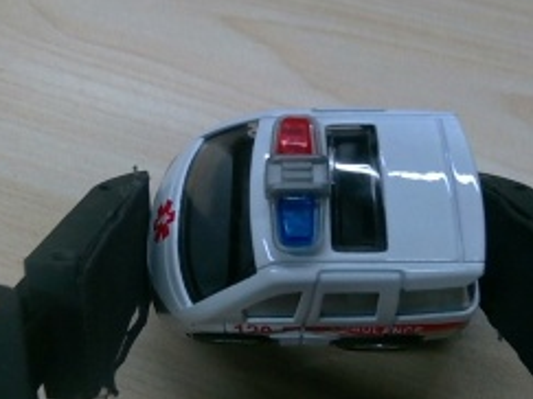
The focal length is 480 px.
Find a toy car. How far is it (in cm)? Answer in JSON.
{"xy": [316, 246], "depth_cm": 6.5}
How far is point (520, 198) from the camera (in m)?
0.078
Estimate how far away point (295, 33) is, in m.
0.147
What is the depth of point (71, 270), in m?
0.060
